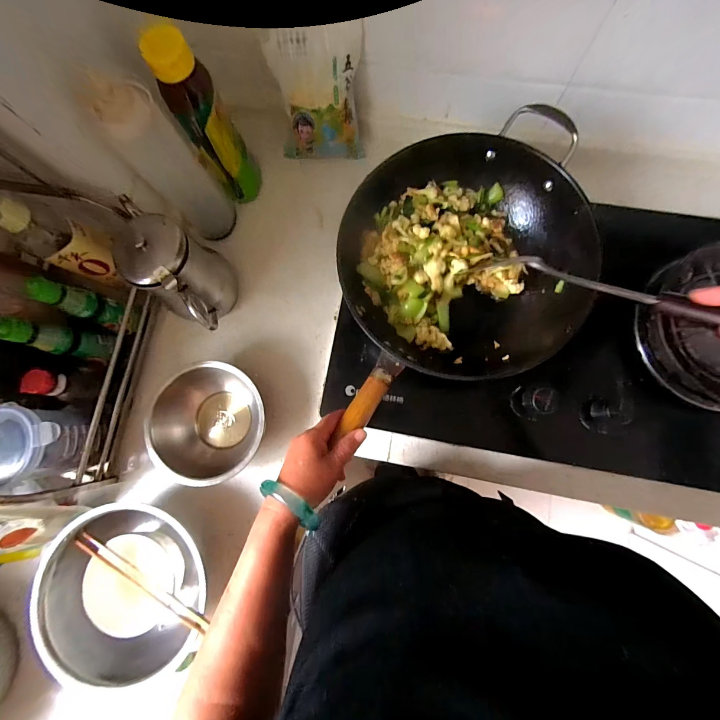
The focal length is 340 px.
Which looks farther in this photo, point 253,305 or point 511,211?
point 253,305

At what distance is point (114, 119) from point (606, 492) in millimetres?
816

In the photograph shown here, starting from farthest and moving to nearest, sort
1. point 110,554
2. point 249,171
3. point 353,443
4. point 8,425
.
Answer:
point 249,171 → point 110,554 → point 8,425 → point 353,443

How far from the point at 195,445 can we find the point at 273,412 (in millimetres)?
125

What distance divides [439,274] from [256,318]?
1.054 feet

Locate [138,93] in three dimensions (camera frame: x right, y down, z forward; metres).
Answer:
(-0.248, -0.297, 0.376)

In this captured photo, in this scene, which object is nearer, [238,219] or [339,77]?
[339,77]

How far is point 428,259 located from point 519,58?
34.3cm

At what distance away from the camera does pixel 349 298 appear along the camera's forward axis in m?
0.44

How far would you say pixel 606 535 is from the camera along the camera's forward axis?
4.044 ft

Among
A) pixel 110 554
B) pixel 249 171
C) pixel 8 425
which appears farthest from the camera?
pixel 249 171

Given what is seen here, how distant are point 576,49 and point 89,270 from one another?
2.475ft

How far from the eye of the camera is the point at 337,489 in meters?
0.48

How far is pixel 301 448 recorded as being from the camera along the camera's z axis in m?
0.36

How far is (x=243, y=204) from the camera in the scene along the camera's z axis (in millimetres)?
606

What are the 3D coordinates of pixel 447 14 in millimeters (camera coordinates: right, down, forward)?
(128, -505, 486)

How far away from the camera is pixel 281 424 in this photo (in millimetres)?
563

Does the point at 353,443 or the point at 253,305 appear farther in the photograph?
the point at 253,305

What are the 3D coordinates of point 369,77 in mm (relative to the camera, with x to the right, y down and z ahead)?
(15, -462, 548)

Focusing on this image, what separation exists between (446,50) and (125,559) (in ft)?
2.97

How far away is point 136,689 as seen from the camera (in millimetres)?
542

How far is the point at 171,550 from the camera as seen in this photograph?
1.682ft

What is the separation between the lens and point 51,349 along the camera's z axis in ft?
1.55
